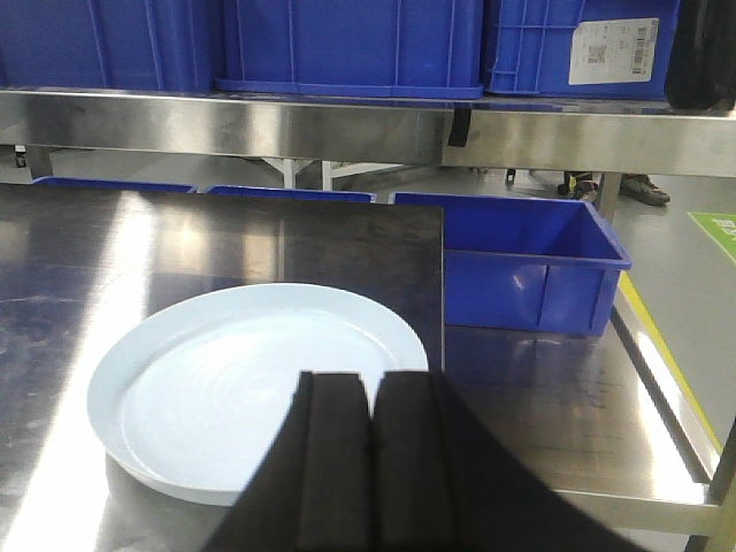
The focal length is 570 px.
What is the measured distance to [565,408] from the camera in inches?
36.92

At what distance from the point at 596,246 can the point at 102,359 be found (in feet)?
3.272

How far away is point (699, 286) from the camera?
1.735 metres

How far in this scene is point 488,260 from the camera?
105.5cm

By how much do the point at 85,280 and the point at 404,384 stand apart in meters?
0.413

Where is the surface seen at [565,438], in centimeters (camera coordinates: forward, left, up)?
(90.2, -31.1, -28.9)

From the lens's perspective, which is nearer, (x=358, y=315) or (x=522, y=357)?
(x=358, y=315)

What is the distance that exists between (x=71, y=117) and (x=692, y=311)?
1.611 m

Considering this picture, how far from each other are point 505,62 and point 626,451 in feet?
1.925

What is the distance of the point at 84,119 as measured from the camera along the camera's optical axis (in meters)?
0.615

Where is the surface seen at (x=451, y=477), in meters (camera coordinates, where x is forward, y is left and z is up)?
(0.081, -0.012, -0.031)

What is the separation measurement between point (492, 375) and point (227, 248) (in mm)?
638

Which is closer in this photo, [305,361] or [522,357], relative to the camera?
[305,361]

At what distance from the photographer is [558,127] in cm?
54.9

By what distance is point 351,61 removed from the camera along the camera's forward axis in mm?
723

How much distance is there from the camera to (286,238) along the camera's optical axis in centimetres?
52.8

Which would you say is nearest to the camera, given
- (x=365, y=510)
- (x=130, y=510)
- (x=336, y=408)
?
(x=365, y=510)

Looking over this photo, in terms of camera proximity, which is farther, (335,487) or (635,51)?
(635,51)

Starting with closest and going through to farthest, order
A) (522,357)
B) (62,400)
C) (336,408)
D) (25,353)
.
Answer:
(336,408) < (62,400) < (25,353) < (522,357)

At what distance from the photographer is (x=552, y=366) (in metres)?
1.000

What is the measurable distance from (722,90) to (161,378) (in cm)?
61.2

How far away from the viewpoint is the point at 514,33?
0.692m

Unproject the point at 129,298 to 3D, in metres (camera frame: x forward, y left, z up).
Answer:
(0.425, 0.177, -0.032)
